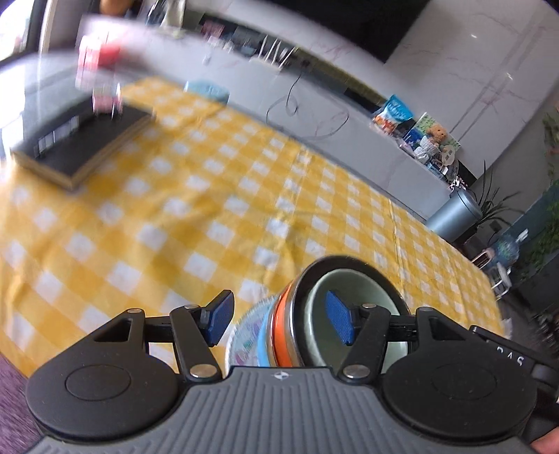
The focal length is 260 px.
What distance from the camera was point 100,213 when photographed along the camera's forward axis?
244 millimetres

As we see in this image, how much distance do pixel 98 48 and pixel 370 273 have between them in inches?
75.39

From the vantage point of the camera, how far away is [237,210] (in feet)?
1.139

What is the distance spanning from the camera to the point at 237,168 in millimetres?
404

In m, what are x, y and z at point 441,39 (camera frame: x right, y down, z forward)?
(1.038, -1.247, 1.078)

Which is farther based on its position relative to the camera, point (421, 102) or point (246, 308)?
point (421, 102)

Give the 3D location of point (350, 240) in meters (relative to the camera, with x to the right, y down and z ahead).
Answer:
(0.116, 0.011, 0.423)

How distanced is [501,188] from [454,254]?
174.6cm

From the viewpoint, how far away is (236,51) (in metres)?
1.288

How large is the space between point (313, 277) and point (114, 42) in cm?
200.9

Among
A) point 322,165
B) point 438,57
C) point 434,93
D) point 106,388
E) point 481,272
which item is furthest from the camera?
point 434,93

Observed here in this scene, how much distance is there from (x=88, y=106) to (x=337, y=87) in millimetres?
1607

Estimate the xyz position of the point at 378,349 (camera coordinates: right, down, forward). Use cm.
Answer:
(3.0, 3.5, 7.1)

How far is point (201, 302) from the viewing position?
244 mm

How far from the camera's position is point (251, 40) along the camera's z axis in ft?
4.497

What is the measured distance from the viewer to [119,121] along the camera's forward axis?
1.027 ft

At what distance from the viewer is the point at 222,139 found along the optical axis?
1.437 ft

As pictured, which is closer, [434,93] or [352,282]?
[352,282]

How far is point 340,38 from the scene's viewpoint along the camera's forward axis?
127.5 cm

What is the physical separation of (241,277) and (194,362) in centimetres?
22.2

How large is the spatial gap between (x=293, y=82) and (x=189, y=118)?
3.705 ft

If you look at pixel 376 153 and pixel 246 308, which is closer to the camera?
pixel 246 308

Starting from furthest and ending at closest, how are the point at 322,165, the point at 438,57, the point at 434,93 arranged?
the point at 434,93 → the point at 438,57 → the point at 322,165
